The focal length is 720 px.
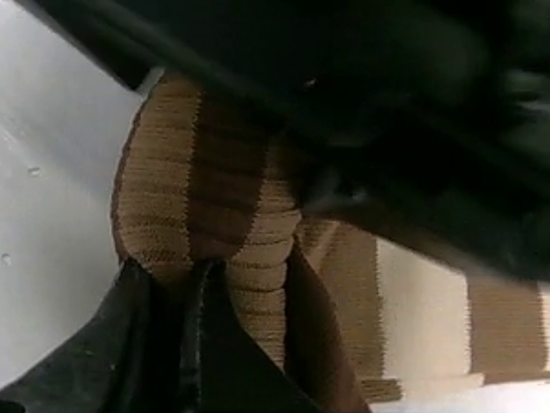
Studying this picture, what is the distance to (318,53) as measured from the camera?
0.197 feet

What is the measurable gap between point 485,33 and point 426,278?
0.12 meters

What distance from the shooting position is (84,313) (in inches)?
6.26

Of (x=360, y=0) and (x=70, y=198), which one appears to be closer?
(x=360, y=0)

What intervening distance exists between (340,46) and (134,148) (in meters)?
0.09

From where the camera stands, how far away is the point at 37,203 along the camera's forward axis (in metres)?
0.15

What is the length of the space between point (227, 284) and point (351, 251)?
45 mm

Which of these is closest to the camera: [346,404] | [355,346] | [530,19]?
[530,19]

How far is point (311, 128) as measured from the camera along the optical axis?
61mm

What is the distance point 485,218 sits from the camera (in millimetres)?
67

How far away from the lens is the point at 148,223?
0.444 feet

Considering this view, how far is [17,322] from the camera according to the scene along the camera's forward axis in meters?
0.15

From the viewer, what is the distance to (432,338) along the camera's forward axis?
0.582 ft

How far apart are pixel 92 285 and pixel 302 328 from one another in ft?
0.16

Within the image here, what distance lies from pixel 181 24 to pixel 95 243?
0.11 m

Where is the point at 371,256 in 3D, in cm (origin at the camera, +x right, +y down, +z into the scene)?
(2.2, 1.2, 17.3)

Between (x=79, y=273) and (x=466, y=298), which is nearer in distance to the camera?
(x=79, y=273)

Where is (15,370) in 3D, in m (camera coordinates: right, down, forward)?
(-0.058, 0.036, 0.155)

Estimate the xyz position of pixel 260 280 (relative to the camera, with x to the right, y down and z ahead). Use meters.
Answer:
(-0.003, 0.014, 0.138)

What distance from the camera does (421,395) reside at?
178 mm

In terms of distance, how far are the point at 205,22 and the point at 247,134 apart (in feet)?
0.25

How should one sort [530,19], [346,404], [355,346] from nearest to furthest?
1. [530,19]
2. [346,404]
3. [355,346]
